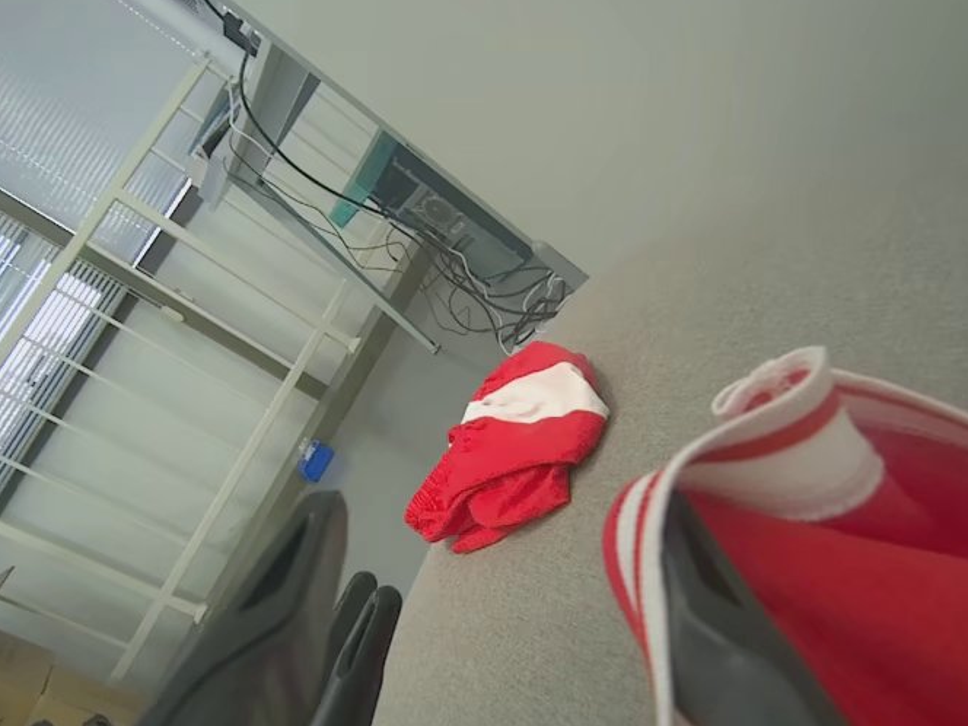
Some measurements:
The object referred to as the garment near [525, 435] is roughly 169 mm long.
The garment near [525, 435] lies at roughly 477 mm from the camera.
